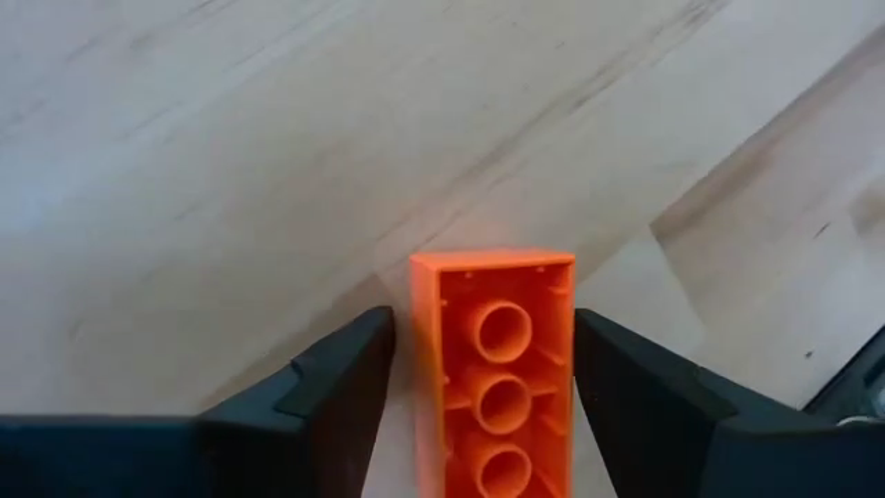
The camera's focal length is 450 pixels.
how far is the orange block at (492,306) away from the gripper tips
roughly 2.5 centimetres
